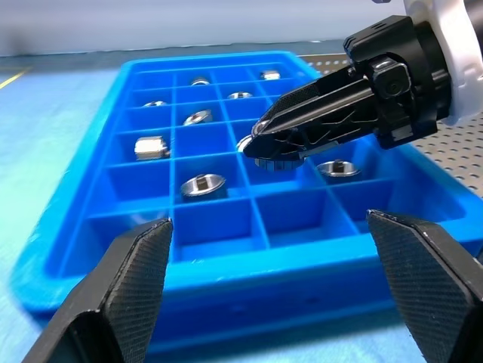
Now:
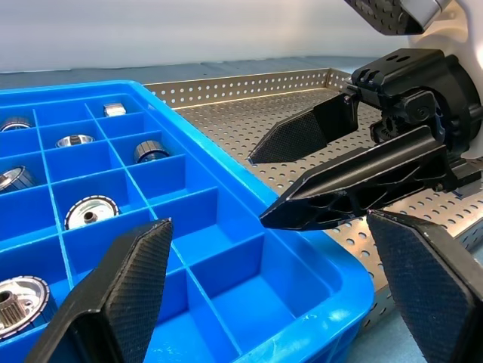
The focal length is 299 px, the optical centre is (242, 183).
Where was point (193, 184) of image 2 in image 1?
hidden
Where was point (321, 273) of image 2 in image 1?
[444, 210]
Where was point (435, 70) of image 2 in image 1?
moved
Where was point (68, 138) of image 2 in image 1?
[236, 93]
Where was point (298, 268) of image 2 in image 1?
[422, 207]
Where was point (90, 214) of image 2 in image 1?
hidden
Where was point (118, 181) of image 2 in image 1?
hidden
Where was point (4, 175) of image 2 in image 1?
[196, 114]
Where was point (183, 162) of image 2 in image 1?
hidden
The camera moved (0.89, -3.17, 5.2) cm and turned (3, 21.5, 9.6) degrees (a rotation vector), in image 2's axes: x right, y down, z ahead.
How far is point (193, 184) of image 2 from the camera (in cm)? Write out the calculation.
In image 1: hidden, so can't triangulate
Estimated depth ≈ 24.3 cm
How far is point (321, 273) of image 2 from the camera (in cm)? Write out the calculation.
In image 1: (444, 210)
Lens distortion: small
Without the rotation = (444, 210) rotated by (-3, -21.5, -9.6) degrees = (312, 200)
Shift in y = 200 - 273 = -73 px
Pixels from centre = 200 - 183 = 17 px
Depth = (focal length × move down - pixels from centre × move ahead) / shift = (299 × (-3.17) - 17 × 5.2) / (-73) = (-947.83 - 88.4) / (-73) = -1036.23 / (-73) = 14.2 cm
